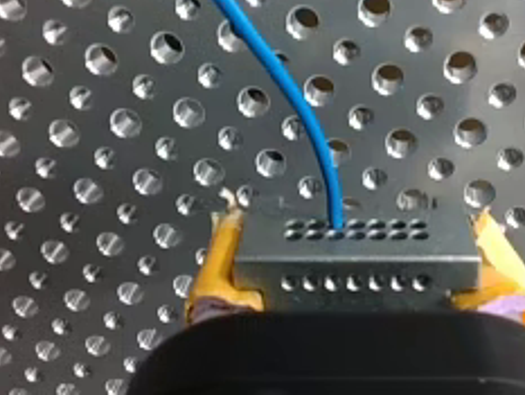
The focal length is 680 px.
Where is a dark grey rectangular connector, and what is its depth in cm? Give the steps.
Location: (390, 265)
Opposite edges: (238, 253), (478, 268)
Apparent size = √((478 − 238)² + (268 − 253)²) = 240 px
Physical size ≈ 4.3 cm
Depth = focal length × physical size / apparent size = 680 × 4.3 / 240 = 12.2 cm
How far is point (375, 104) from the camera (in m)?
0.19
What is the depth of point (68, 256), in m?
0.23
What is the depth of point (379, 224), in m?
0.13
